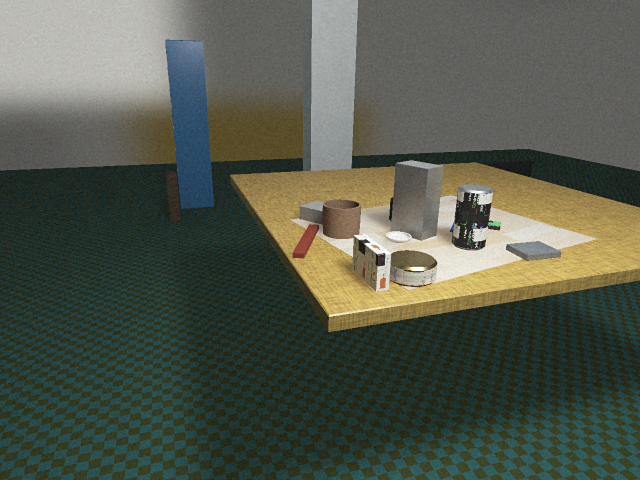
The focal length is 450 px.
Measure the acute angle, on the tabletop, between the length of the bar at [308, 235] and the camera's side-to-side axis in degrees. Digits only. 81
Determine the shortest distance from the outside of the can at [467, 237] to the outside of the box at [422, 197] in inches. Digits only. 1.8
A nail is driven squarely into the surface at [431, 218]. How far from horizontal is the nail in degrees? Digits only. 0
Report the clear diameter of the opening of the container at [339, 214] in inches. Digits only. 2.9
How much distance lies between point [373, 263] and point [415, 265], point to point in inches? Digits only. 2.8
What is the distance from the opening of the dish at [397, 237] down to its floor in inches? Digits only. 0.3
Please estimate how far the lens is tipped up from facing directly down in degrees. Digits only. 70
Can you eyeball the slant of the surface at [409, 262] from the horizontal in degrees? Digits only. 1
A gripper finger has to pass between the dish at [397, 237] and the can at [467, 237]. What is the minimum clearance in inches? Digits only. 3.2
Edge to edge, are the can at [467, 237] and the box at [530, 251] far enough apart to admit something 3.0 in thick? nope
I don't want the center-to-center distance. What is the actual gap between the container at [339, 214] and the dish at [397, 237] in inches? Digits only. 2.3
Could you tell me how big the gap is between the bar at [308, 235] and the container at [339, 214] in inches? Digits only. 0.5
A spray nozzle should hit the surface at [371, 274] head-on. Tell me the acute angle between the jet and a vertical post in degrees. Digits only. 90
